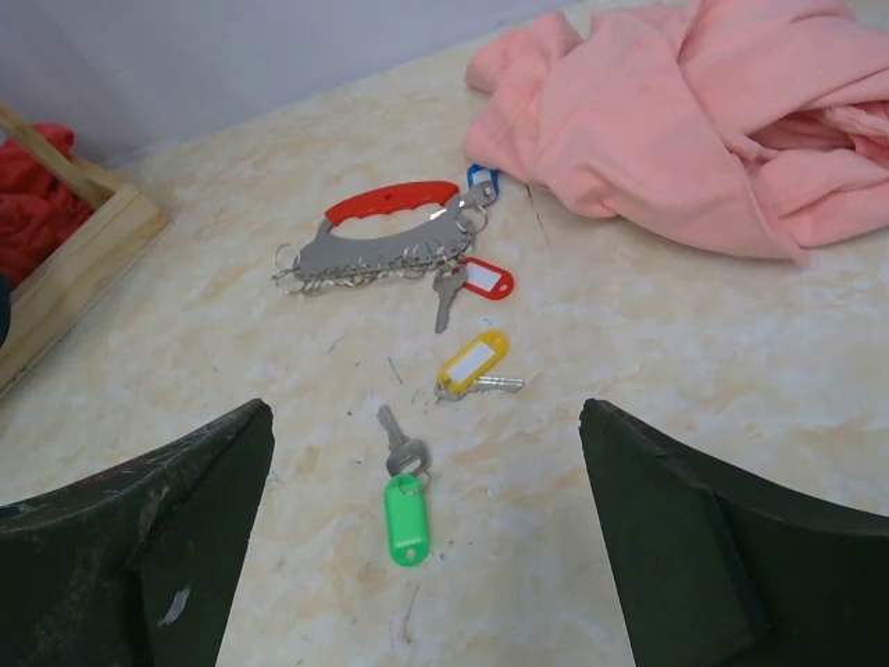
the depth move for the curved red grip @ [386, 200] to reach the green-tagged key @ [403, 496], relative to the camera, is closer
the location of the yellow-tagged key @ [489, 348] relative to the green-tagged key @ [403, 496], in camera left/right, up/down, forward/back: 2in right, 3in up and 1in forward
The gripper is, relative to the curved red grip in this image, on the right.
